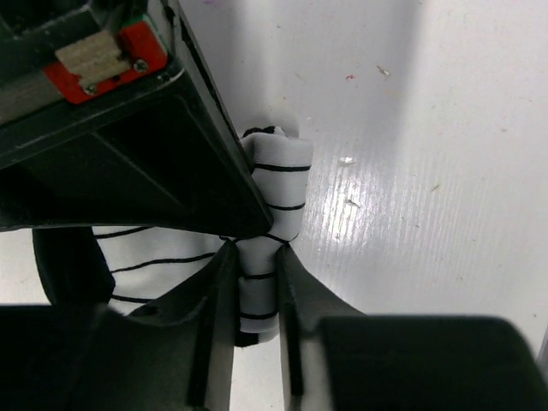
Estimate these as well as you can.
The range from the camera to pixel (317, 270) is 6.5 inches.
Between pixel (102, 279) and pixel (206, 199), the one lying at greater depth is pixel (102, 279).
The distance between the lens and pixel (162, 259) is 6.3 inches.
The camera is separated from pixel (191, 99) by 2.8 inches.
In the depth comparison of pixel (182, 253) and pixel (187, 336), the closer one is pixel (187, 336).
